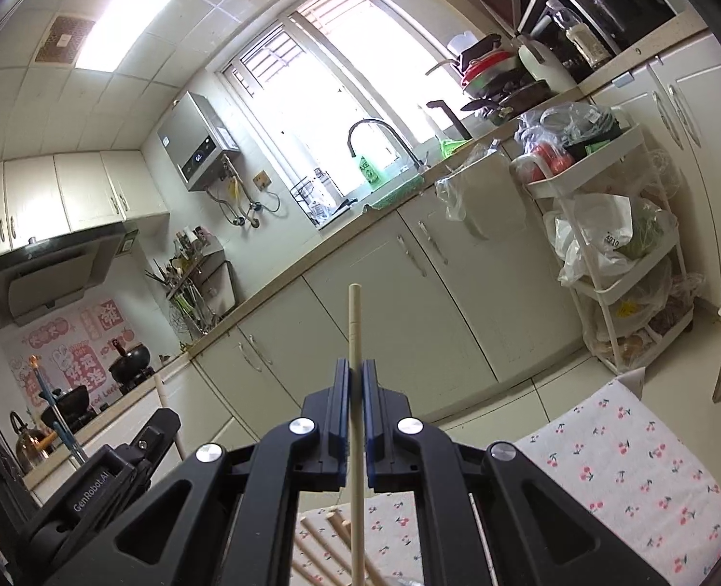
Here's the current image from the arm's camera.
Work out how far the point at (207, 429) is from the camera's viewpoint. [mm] 1095 millimetres.
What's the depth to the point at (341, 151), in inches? 57.0 inches.
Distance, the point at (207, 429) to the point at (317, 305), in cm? 78.6 centimetres.
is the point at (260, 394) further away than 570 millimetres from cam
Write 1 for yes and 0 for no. 1
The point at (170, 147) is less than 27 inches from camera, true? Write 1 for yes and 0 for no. 0
